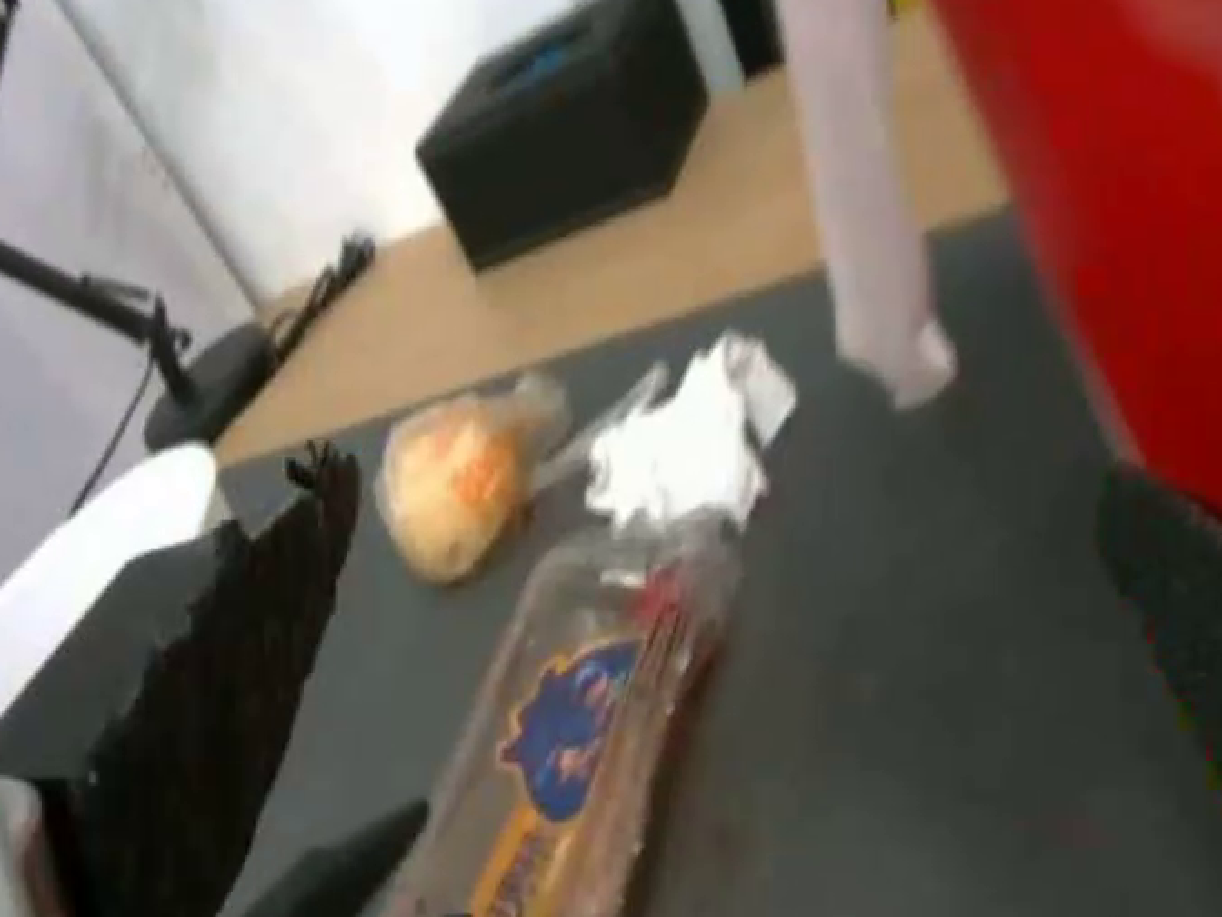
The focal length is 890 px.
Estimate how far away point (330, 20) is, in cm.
83.8
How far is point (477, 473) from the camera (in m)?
0.468
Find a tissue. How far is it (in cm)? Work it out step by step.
Position in the image: (690, 439)
Edges: (655, 402), (750, 514)
Span in the image = √((750 − 655)² + (514 − 402)²) = 147 px
Actual span ≈ 7.4 cm
Depth = focal length × actual span / span in the image = 890 × 7.4 / 147 = 44.8 cm
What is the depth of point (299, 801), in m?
0.437
